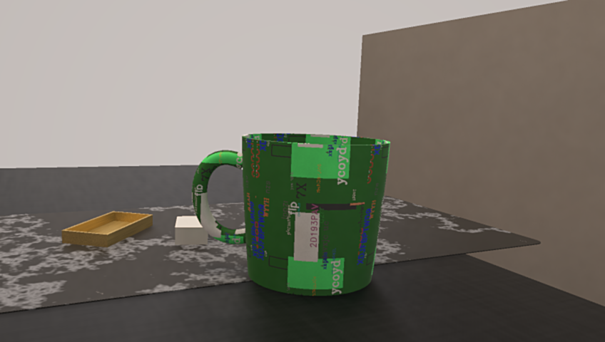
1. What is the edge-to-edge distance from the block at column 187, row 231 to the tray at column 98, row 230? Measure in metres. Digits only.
0.029
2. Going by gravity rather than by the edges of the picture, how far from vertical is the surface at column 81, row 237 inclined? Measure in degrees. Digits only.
0
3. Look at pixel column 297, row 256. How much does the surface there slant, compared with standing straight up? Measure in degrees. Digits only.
5
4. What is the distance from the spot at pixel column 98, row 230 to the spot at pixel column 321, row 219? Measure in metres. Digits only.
0.215
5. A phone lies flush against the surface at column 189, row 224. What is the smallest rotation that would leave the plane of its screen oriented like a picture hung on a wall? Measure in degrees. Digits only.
88
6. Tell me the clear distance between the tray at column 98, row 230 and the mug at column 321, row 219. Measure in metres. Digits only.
0.080
